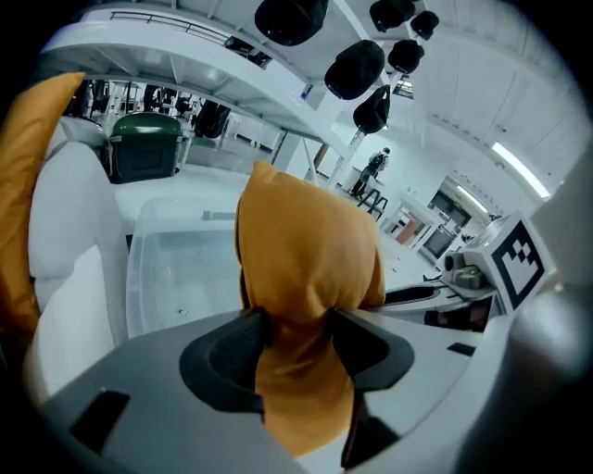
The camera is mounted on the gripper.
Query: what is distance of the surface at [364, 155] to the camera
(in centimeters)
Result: 369.6
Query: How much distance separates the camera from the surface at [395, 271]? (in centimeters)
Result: 142.5
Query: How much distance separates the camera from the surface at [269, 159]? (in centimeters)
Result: 100.1
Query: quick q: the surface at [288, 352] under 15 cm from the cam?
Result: yes
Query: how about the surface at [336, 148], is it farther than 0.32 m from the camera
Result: yes
